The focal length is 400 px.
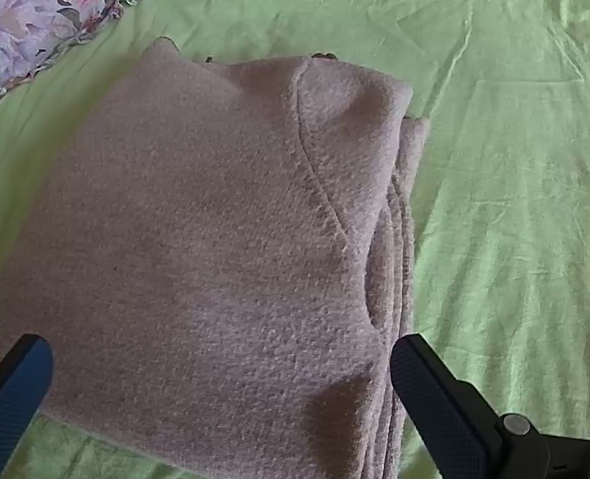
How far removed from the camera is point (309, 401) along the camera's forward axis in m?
0.153

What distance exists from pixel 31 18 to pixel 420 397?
568 millimetres

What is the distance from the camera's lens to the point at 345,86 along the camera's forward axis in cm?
25.5

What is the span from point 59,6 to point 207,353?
50.4 centimetres

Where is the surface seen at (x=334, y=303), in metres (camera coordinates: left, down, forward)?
(-0.016, 0.025, 0.161)

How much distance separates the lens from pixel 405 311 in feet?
0.635

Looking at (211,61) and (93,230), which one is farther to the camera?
(211,61)

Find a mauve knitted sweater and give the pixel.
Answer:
[218, 262]

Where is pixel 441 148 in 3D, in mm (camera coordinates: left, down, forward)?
(-108, -64, 275)

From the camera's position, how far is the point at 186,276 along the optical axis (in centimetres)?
17.4

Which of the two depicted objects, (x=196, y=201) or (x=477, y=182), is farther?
(x=477, y=182)

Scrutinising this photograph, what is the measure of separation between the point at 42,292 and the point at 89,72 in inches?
12.82

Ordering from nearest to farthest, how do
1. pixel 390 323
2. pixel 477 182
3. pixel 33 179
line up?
1. pixel 390 323
2. pixel 477 182
3. pixel 33 179

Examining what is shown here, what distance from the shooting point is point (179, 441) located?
14.2 centimetres

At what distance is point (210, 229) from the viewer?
7.10 inches

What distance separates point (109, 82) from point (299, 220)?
1.034ft

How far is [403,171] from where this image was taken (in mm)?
254

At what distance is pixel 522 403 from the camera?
0.177m

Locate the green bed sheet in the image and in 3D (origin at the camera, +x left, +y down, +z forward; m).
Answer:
(552, 196), at (-0.189, -0.028, 0.249)
